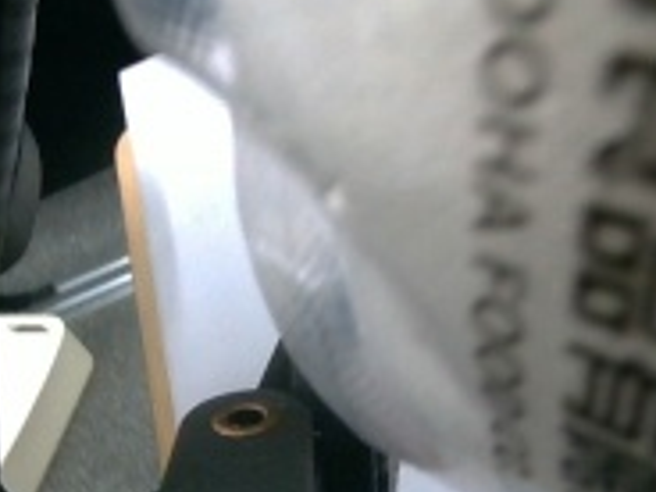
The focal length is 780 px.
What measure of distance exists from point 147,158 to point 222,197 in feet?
0.17

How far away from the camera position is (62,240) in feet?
4.84

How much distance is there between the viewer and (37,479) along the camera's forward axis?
1140mm

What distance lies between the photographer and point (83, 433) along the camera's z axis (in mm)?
1193

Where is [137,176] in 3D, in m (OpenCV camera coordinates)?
(-0.077, -0.029, 0.339)

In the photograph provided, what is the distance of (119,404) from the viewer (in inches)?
47.45

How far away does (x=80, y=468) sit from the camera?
1154mm

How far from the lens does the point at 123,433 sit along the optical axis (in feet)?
3.84

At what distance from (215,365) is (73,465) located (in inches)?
39.15

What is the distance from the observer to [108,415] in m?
1.20

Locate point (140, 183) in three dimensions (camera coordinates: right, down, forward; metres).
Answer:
(-0.075, -0.026, 0.335)

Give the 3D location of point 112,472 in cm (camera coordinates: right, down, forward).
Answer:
(-29.3, 31.5, 113.0)

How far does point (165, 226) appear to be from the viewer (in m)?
0.31

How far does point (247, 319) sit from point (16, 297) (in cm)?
124.9

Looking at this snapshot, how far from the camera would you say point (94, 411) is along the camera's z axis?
3.981 ft

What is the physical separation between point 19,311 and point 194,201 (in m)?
1.17
